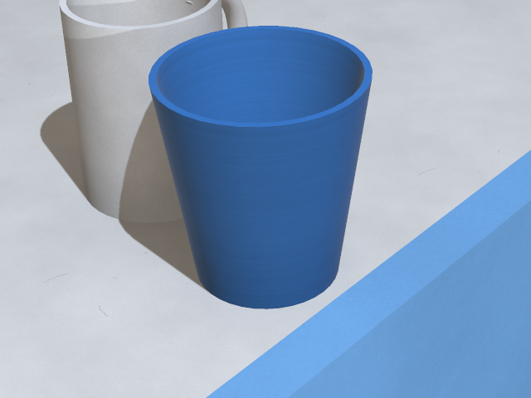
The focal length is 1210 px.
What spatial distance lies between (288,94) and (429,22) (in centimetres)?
23.4

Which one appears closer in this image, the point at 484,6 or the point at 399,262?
the point at 399,262

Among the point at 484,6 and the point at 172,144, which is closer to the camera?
the point at 172,144

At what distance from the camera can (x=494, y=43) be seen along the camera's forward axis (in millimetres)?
691

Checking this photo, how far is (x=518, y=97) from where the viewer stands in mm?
635

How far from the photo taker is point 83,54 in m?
0.511

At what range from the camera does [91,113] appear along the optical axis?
0.525 m

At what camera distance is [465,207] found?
9.39 inches

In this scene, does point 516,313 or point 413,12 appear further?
point 413,12

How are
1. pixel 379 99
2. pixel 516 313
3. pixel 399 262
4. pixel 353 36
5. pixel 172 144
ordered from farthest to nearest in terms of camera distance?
pixel 353 36
pixel 379 99
pixel 172 144
pixel 516 313
pixel 399 262

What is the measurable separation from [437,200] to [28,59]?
0.268 m

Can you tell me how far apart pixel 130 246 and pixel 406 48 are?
23.7 cm

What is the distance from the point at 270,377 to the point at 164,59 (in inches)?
11.65

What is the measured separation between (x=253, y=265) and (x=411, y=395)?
0.814 ft

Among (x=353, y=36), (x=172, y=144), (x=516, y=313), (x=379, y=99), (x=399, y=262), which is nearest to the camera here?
(x=399, y=262)

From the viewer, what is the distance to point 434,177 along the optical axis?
1.874 ft

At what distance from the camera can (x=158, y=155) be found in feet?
1.731

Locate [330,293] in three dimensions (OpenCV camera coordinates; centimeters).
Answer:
(2.7, 3.9, 49.8)

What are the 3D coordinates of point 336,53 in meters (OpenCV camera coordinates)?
(0.029, -0.059, 0.489)

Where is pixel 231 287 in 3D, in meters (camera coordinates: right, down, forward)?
(-0.014, 0.035, 0.486)

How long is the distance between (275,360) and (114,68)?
321 mm

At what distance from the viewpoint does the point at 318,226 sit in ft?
1.541

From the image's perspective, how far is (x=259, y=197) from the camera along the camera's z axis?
45.1cm
